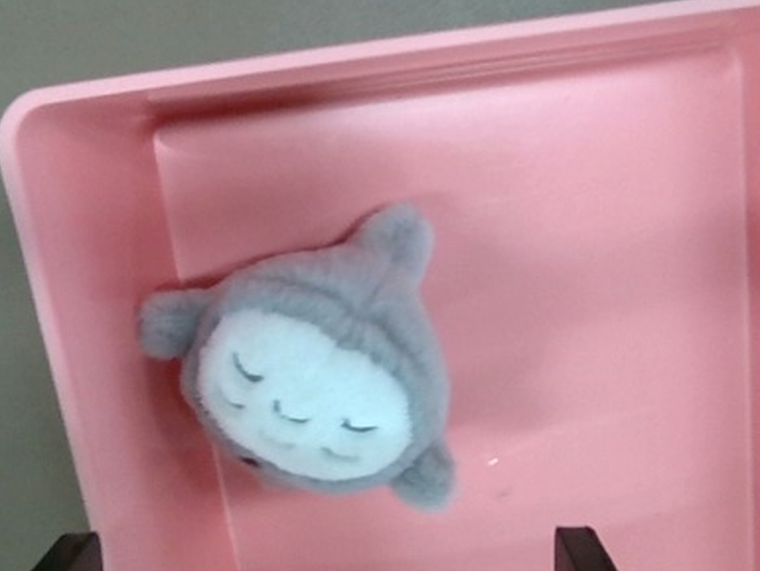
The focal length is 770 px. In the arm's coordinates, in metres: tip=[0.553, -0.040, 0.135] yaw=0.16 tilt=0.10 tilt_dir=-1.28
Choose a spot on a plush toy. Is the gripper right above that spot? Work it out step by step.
Plush toy: pixel (310, 358)
Where the gripper would land: (337, 421)
Error right in the picture ≈ -0.008 m
Error up in the picture ≈ 0.020 m
Picture right, in the arm's axes = (cos(yaw), sin(yaw)) = (cos(0.16), sin(0.16)) = (0.987, 0.159)
Picture up, in the arm's axes = (-sin(yaw), cos(yaw)) = (-0.159, 0.987)
Move = error right * picture right + error up * picture up = -0.008 * (0.987, 0.159) + 0.020 * (-0.159, 0.987) = (-0.011, 0.018) m
New position = tip + move = (0.553, -0.040) + (-0.011, 0.018) = (0.542, -0.022) m
Length of the move = sqrt((-0.011)^2 + 0.018^2) = 0.021 m
Lined up (within 0.02 m)? 0.021 >= 0.02, so no
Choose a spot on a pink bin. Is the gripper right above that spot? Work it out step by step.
Pink bin: pixel (701, 206)
Where the gripper would land: (337, 421)
Error right in the picture ≈ 0.136 m
Error up in the picture ≈ 0.052 m
Picture right, in the arm's axes = (cos(yaw), sin(yaw)) = (cos(0.16), sin(0.16)) = (0.987, 0.159)
Picture up, in the arm's axes = (-sin(yaw), cos(yaw)) = (-0.159, 0.987)
Move = error right * picture right + error up * picture up = 0.136 * (0.987, 0.159) + 0.052 * (-0.159, 0.987) = (0.126, 0.073) m
New position = tip + move = (0.553, -0.040) + (0.126, 0.073) = (0.679, 0.033) m
Length of the move = sqrt(0.126^2 + 0.073^2) = 0.146 m
Lined up (within 0.02 m)? 0.146 >= 0.02, so no
